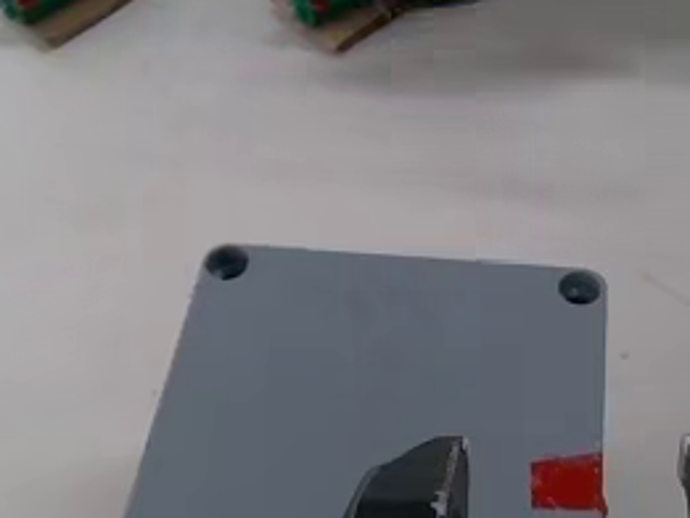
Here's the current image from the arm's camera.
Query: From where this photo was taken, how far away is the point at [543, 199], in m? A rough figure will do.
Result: 0.27 meters.
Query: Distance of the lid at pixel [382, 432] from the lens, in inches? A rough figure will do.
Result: 6 inches.
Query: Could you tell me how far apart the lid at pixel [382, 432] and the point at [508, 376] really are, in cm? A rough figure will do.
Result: 2 centimeters.
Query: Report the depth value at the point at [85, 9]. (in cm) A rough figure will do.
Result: 33 centimeters.
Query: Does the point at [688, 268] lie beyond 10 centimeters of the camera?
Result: Yes.
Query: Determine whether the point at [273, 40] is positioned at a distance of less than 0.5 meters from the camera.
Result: Yes.
